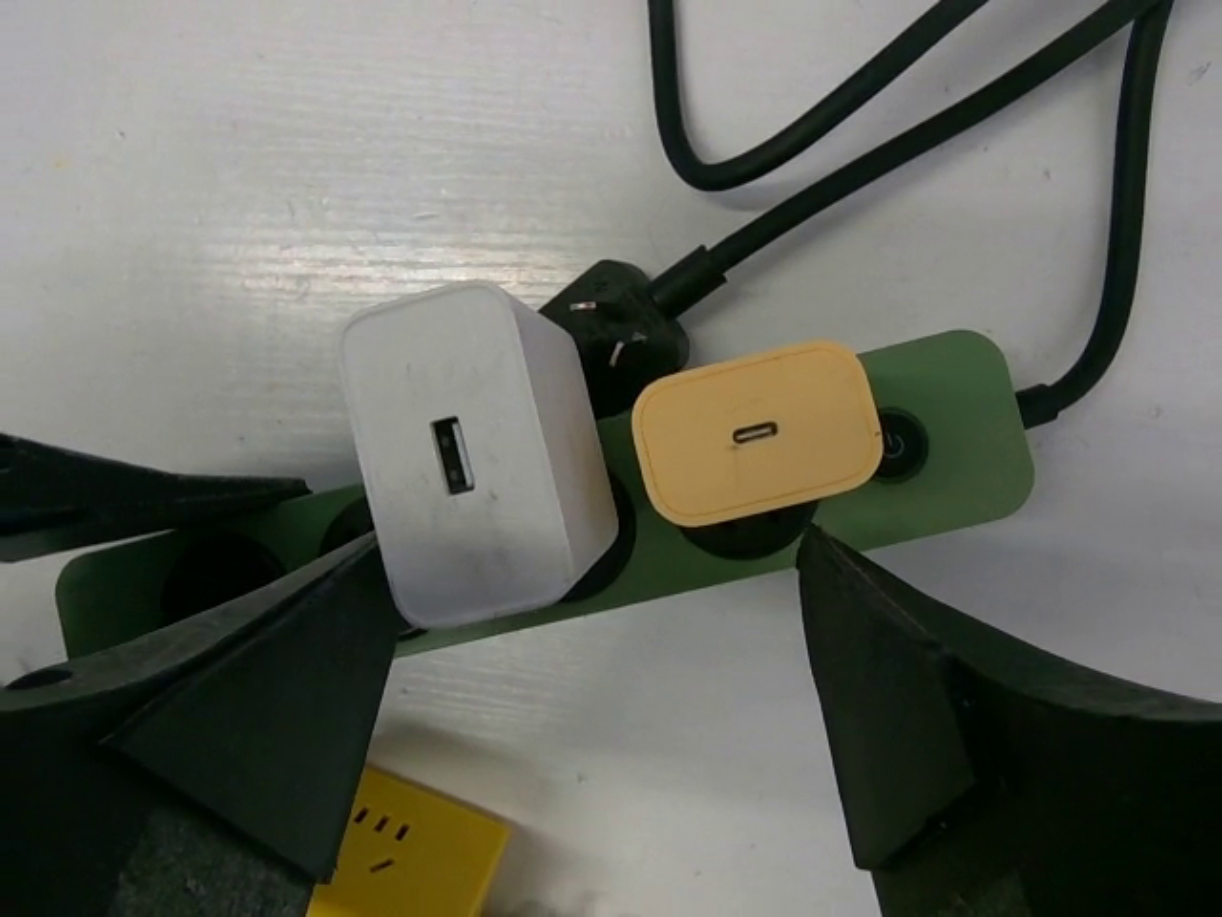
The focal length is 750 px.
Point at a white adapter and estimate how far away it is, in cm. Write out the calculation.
Position in the image: (464, 386)
Edges: (438, 288), (518, 609)
Apparent size = sqrt((518 - 438)^2 + (609 - 288)^2) = 331 px
Actual size: about 5.3 cm
Distance = focal length * actual size / apparent size = 750 * 5.3 / 331 = 12.0 cm
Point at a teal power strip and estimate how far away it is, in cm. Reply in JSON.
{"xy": [948, 377], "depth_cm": 16.8}
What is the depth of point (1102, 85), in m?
0.188
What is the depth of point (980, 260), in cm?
19.7
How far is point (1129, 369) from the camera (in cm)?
19.5
